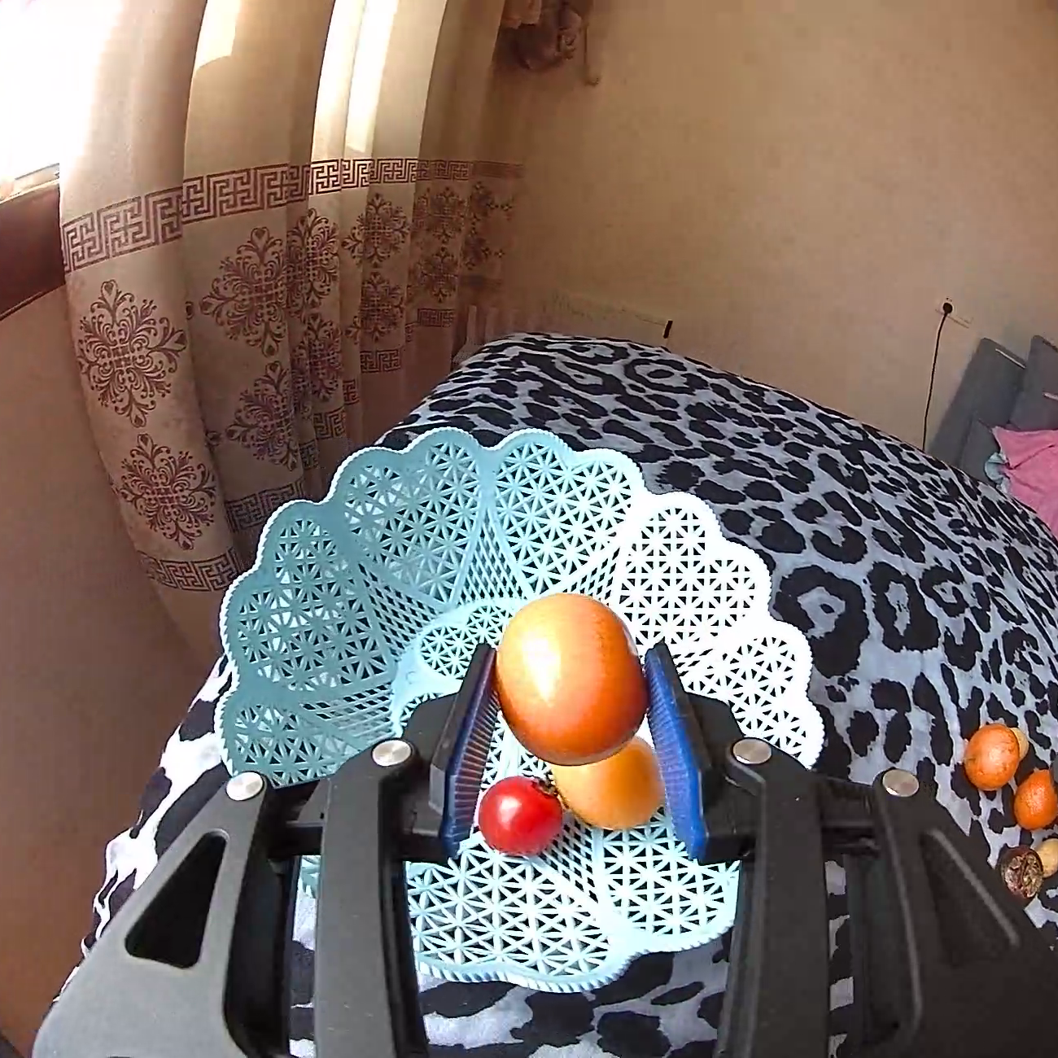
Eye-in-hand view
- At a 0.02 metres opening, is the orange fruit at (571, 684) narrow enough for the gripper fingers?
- no
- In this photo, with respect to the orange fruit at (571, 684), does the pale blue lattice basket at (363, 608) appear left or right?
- left
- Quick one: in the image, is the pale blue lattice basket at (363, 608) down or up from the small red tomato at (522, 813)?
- up
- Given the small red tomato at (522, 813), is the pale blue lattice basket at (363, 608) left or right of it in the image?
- left
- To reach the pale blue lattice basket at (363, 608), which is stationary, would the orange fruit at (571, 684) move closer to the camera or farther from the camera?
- farther
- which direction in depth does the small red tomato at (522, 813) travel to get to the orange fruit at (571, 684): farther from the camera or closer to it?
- closer
